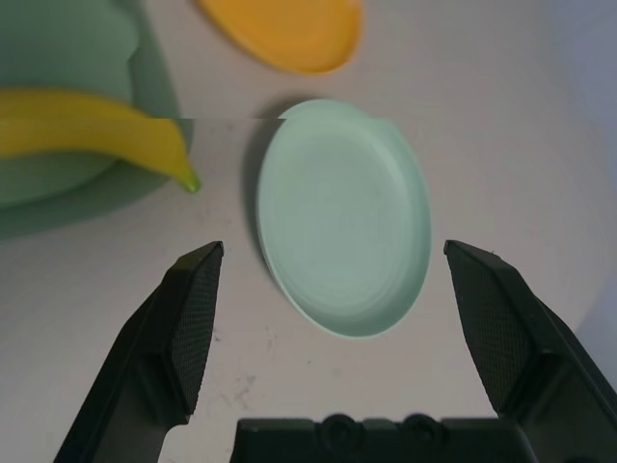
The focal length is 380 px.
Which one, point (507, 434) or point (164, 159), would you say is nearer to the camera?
point (507, 434)

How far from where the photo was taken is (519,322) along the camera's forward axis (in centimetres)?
8.3

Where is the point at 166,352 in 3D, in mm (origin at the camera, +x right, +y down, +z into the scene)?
(-29, 25, 79)

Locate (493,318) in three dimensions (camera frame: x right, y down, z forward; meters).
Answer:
(0.048, 0.022, 0.095)

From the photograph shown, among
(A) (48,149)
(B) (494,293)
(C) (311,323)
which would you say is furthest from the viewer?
(C) (311,323)

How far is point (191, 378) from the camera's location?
0.302ft

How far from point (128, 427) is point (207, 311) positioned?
0.039 m

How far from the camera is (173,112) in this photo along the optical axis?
0.231 m

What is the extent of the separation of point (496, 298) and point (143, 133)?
0.200m

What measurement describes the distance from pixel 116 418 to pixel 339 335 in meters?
0.227

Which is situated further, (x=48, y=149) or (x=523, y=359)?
(x=48, y=149)

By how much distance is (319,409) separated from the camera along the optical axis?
0.286 metres

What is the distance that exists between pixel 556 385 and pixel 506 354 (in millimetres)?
12

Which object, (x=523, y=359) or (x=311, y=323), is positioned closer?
(x=523, y=359)

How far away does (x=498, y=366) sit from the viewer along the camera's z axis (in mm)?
91

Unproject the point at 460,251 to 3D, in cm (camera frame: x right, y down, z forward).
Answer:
(4.7, 0.6, 11.3)

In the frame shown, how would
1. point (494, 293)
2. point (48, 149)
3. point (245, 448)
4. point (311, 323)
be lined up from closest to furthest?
1. point (245, 448)
2. point (494, 293)
3. point (48, 149)
4. point (311, 323)

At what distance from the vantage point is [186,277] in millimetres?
98

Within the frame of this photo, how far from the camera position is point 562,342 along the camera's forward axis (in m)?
0.077

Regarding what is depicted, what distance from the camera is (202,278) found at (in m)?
0.105

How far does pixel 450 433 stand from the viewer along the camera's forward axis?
6.3 cm

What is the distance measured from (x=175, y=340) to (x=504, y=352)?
0.076m

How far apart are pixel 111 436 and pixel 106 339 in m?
0.154
